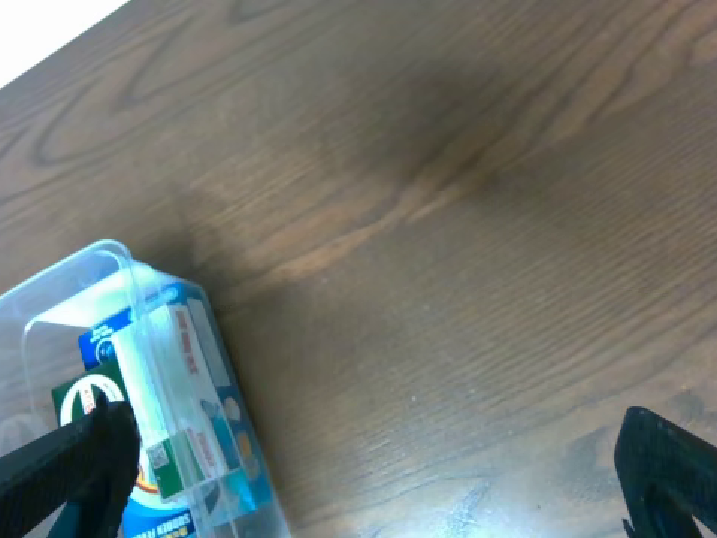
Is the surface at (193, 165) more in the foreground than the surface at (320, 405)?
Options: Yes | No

No

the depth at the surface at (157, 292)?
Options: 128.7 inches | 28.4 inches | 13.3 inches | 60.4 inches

13.3 inches

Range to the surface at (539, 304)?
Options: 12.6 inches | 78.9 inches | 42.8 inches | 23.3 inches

12.6 inches

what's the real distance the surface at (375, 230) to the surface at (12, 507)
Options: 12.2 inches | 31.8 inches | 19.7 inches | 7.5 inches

12.2 inches

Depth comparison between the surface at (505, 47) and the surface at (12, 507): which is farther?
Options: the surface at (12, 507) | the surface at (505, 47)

the surface at (505, 47)

